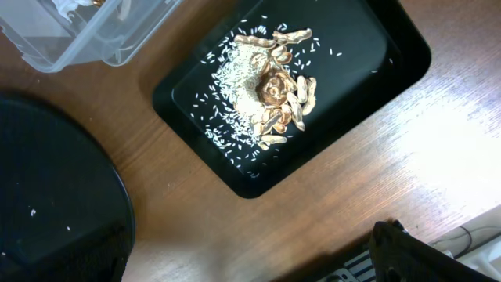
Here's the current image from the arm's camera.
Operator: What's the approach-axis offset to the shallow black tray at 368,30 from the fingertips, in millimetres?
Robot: Roughly 242mm ahead of the tips.
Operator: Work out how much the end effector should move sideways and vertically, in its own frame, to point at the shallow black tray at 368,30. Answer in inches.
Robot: Go 5.3in right and 2.6in up.
